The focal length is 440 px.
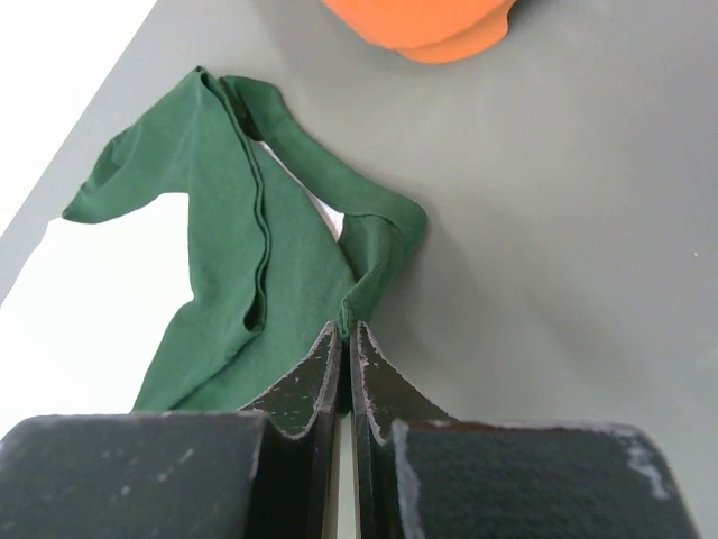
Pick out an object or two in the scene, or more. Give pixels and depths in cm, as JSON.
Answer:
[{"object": "green t-shirt", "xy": [213, 224], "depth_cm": 29.9}]

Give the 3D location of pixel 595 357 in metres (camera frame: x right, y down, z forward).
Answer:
(0.094, 0.033, 0.173)

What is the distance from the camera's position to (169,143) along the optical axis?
13.51 inches

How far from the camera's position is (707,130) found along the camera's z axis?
0.543 ft

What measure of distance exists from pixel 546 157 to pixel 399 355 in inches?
4.54

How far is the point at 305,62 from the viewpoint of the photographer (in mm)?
302

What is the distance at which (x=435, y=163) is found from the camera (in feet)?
0.751

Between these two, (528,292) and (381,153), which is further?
(381,153)

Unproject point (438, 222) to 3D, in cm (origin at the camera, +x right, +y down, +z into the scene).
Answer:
(4.0, -2.5, 22.2)

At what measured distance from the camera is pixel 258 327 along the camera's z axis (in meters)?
0.261

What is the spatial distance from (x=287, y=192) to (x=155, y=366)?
6.01 inches

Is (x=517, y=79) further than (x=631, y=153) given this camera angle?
Yes

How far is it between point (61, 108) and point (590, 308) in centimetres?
57.5

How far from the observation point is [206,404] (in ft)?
0.901

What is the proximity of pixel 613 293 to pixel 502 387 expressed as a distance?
0.195ft

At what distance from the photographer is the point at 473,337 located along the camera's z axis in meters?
0.201

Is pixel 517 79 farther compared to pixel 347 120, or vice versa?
pixel 347 120

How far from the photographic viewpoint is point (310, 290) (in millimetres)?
243
